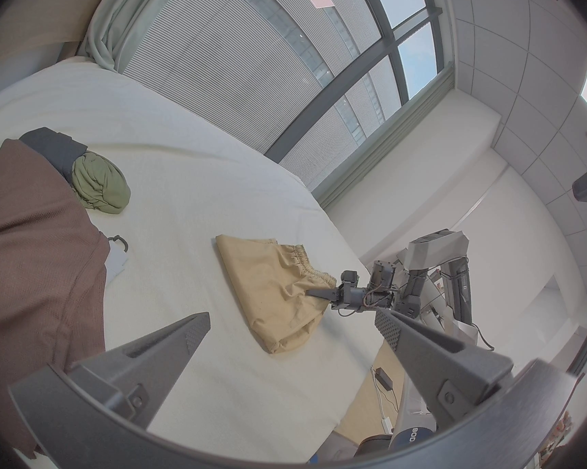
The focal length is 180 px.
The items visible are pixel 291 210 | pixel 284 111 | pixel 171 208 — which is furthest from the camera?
pixel 284 111

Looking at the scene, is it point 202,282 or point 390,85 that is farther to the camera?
point 390,85

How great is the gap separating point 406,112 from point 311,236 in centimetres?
194.0

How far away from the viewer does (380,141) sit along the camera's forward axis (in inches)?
67.93

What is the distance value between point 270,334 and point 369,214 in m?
2.08

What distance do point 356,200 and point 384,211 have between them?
0.38 metres

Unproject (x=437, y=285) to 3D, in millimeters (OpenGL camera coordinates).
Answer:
(1969, -716, -1995)

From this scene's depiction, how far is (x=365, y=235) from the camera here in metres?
2.08

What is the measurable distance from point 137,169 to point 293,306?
46.9 cm

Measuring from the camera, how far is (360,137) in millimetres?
1792

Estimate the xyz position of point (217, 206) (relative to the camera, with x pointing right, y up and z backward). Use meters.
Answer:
(-0.206, 0.075, -0.457)

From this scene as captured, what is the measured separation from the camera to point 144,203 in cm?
27.7

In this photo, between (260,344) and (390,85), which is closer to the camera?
(260,344)

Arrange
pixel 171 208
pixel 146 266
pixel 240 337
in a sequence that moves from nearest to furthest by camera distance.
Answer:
pixel 146 266 < pixel 240 337 < pixel 171 208

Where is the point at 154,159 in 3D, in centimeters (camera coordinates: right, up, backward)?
(-36.4, 19.4, -36.4)

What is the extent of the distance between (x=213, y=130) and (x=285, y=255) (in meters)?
0.86

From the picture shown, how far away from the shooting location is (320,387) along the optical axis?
292 millimetres

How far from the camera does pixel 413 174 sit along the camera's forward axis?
1.81m

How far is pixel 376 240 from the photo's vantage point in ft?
6.61

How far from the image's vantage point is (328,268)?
735 millimetres

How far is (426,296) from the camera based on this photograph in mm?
1927

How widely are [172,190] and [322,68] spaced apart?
152.1 centimetres

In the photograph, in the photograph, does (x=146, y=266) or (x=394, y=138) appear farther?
(x=394, y=138)
